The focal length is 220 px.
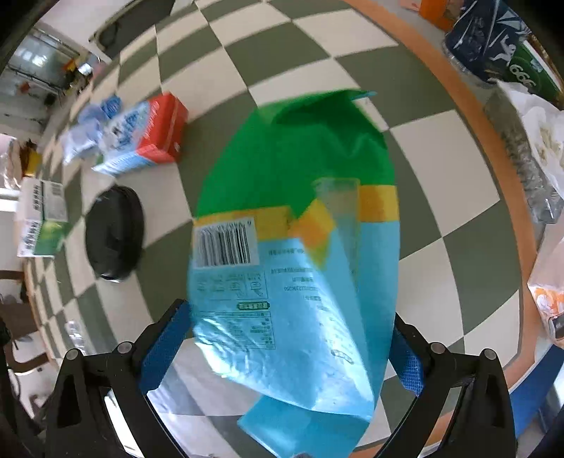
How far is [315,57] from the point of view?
13.4cm

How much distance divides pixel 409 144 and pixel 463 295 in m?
0.116

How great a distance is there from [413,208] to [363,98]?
88 millimetres

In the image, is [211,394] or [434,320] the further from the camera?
[211,394]

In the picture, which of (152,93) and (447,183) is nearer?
(447,183)

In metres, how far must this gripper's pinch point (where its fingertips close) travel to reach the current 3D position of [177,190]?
0.112

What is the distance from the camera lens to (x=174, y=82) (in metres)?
0.158

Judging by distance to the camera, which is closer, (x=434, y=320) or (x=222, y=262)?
(x=222, y=262)

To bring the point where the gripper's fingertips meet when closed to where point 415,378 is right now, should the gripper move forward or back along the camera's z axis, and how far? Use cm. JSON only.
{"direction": "back", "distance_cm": 7.6}

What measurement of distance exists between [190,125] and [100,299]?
0.197 meters

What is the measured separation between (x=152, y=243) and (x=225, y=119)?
114 mm

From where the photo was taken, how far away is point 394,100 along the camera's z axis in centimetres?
12.3

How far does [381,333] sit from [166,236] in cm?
15.7

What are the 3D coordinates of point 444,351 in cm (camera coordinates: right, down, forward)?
(6.0, 4.1, 5.5)

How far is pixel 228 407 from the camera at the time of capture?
0.137m

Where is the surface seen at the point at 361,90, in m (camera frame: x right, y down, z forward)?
(0.060, -0.112, 0.127)

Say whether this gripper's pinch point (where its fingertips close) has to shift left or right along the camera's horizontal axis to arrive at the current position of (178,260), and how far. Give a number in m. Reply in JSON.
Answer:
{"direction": "left", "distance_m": 0.078}

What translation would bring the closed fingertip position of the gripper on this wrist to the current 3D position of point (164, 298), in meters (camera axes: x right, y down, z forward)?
(-0.094, 0.010, 0.023)

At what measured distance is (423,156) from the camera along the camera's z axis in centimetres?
12.1

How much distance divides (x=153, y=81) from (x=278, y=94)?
160mm

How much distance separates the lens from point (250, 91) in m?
0.143

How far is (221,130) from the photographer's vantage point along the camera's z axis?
5.76 inches

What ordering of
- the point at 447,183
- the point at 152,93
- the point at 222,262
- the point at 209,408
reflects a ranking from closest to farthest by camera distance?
the point at 222,262
the point at 447,183
the point at 209,408
the point at 152,93

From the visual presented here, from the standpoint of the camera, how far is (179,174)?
5.97 inches

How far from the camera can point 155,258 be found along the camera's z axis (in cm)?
15.4

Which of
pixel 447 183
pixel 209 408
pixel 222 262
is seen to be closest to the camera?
pixel 222 262

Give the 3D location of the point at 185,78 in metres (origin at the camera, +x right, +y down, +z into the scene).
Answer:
(-0.095, -0.161, 0.156)
